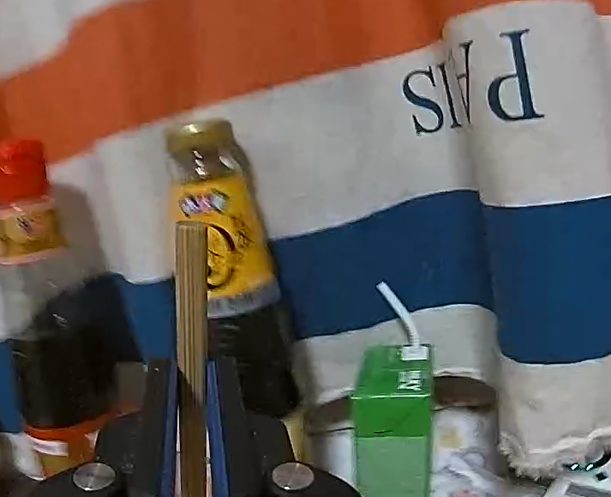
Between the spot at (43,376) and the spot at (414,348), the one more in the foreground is the spot at (43,376).
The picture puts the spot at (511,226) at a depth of 7.9 inches.
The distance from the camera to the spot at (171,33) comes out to 9.4 inches.
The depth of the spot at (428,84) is 10.6 inches.
